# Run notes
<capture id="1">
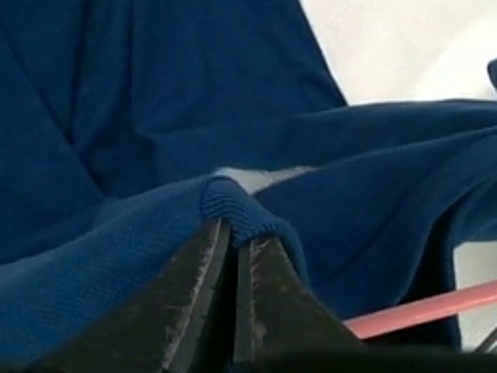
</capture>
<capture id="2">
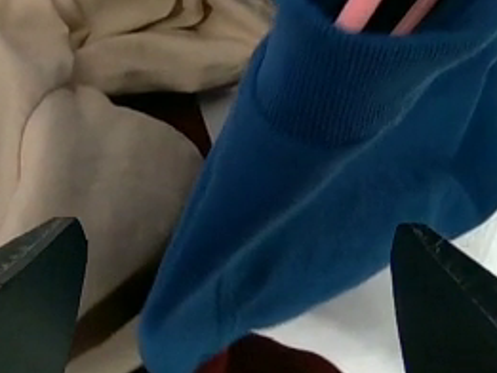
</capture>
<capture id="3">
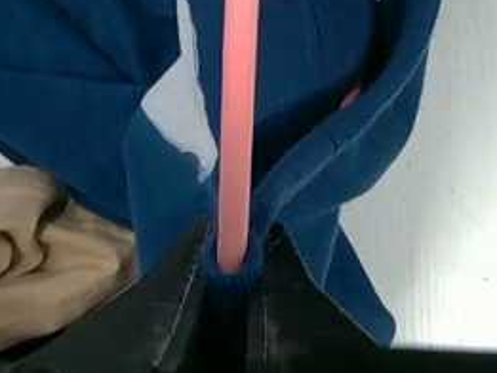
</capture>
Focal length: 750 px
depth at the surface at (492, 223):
39.0 centimeters
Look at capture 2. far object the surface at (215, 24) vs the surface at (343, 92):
the surface at (215, 24)
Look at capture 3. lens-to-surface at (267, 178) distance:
12.8 centimeters
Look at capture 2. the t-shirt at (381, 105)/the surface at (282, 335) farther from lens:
the surface at (282, 335)
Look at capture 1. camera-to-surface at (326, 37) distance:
50.9 centimeters
